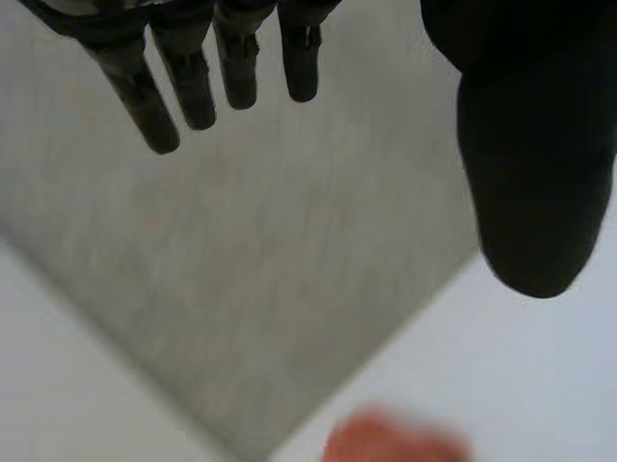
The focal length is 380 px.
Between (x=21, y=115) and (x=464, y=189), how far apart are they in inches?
27.09

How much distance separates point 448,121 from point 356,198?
206 millimetres

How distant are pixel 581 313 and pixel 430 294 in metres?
0.270

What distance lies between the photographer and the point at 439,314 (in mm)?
555

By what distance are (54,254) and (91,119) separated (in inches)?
8.08

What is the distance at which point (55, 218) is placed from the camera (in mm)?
548

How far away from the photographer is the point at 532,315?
414mm

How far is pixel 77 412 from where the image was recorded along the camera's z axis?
0.443 meters

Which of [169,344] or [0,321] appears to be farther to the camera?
[169,344]

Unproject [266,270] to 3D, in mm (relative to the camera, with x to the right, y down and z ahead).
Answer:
(-68, 58, 600)

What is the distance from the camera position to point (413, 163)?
2.057 feet

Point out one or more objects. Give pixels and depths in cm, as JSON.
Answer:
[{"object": "orange cloth", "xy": [395, 442], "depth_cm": 33.7}]

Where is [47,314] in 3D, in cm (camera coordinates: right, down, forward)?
(-35.4, 10.9, 50.7)

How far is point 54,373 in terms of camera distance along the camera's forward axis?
45.2cm

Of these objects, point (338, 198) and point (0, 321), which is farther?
point (338, 198)

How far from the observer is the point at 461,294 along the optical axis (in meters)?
0.557

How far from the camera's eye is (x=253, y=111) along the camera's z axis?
58.4cm

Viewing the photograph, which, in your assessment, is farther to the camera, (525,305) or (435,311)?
(435,311)
